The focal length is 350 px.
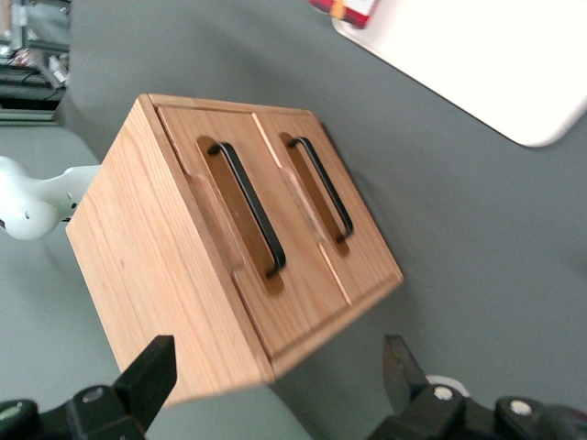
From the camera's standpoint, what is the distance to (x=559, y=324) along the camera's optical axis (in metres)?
0.460

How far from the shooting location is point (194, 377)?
0.385 metres

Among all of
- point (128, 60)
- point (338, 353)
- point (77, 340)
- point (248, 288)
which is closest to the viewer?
point (248, 288)

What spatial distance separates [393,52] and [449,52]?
0.274ft

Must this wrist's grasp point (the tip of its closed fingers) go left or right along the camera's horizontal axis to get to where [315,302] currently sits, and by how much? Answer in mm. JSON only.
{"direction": "right", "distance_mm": 31}

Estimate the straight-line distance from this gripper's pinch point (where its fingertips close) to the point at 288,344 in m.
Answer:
0.211

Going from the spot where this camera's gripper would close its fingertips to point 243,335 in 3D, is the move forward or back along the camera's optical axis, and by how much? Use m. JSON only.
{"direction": "forward", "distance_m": 0.167}

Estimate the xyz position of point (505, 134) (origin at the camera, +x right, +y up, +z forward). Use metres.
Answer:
(0.270, 0.112, 0.455)

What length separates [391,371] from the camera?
12.3cm

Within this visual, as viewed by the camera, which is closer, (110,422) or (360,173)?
(110,422)

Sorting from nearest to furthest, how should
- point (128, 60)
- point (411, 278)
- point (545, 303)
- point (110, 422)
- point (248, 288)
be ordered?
point (110, 422) → point (248, 288) → point (545, 303) → point (411, 278) → point (128, 60)

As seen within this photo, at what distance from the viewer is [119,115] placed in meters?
1.065

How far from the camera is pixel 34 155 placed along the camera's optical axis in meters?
1.184

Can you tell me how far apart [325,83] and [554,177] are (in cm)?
37.0

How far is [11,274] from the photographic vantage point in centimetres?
87.8

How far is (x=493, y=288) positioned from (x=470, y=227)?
0.093 metres

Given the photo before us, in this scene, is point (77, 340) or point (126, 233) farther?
point (77, 340)

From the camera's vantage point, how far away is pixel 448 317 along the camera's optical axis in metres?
0.553

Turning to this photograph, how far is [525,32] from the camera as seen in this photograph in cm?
42.1

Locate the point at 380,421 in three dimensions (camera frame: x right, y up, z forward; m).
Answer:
(0.160, -0.389, 0.679)

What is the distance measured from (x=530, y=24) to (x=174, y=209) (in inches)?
18.21

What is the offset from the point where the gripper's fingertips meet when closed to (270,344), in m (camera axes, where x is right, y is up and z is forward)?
(-0.017, -0.065, 0.183)

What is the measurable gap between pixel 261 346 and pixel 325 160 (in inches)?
13.22

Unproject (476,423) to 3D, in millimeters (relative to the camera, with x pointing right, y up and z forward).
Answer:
(46, -53, 91)

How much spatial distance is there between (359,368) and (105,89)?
1081 millimetres

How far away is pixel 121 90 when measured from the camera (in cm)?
102.8

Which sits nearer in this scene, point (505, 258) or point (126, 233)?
point (126, 233)
